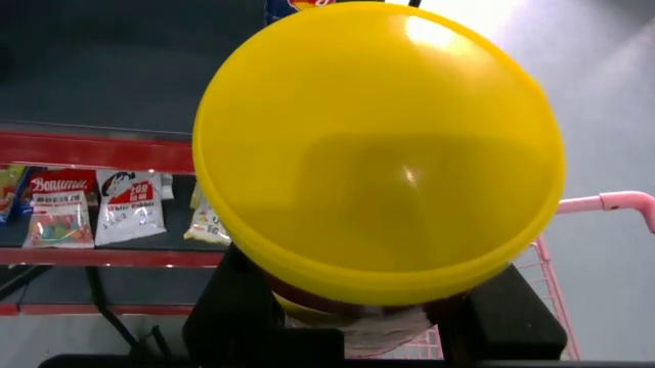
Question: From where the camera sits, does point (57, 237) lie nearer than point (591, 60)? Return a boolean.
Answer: True

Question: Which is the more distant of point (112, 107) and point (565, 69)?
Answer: Point (565, 69)

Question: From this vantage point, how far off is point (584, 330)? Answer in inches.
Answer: 52.6 inches

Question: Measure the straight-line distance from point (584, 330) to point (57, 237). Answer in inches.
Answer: 69.5 inches

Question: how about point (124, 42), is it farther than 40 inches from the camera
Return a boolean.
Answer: False

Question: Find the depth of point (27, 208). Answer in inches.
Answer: 26.8 inches

